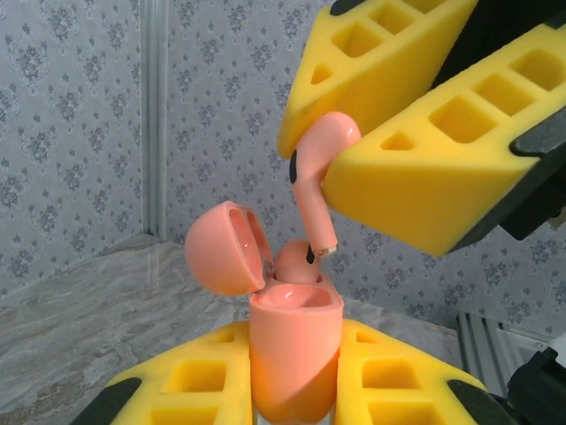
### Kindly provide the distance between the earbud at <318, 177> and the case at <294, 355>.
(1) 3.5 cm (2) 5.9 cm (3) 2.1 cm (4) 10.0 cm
1

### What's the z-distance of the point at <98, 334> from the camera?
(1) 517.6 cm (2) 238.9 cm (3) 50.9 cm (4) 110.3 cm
3

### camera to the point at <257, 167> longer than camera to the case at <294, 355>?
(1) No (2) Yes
2

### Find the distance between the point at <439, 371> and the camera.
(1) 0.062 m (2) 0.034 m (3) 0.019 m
1

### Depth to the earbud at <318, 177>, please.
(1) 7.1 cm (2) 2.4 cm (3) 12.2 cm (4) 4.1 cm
1

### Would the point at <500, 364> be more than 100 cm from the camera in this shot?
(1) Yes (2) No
2

